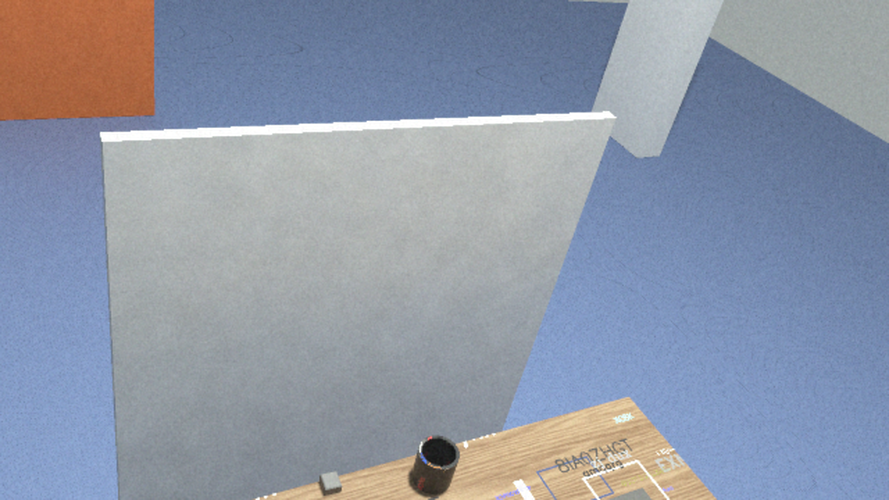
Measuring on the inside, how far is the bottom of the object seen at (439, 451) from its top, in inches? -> 1.9
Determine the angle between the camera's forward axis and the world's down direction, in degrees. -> 56
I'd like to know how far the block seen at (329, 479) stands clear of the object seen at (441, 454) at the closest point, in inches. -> 3.9
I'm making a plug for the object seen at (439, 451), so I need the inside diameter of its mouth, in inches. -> 1.8
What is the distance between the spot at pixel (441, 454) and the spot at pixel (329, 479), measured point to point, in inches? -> 6.1
